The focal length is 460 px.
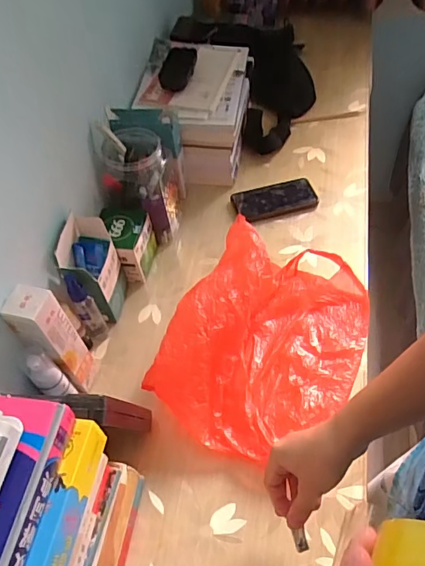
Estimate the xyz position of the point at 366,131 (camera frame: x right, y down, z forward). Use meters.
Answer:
(0.321, -0.292, 0.977)

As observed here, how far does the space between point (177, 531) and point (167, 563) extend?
1.47 inches

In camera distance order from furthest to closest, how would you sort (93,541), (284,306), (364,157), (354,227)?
(364,157), (354,227), (284,306), (93,541)

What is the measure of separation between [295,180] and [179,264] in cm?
28.8

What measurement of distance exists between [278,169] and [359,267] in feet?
0.923

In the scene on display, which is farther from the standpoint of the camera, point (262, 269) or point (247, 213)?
point (247, 213)

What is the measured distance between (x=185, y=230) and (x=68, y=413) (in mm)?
554

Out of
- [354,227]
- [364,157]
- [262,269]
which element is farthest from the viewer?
[364,157]

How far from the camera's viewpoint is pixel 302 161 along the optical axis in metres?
0.963

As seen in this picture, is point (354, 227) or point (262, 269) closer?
point (262, 269)

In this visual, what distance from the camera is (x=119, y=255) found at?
2.453 feet

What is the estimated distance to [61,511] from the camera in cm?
34.6

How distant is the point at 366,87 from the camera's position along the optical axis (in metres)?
1.089

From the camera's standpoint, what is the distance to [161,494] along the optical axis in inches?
21.51

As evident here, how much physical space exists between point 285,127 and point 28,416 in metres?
0.858

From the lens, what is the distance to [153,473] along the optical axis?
57.2 centimetres

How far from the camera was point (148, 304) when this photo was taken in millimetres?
760

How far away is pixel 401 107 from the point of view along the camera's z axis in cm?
153.2

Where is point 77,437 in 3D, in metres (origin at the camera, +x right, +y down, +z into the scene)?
(-0.112, 0.135, 0.381)

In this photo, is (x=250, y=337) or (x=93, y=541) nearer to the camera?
(x=93, y=541)

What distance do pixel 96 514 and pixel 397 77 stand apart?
1.423 metres

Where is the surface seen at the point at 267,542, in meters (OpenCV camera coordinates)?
(0.067, 0.319, 0.500)

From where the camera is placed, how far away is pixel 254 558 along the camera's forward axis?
490 mm
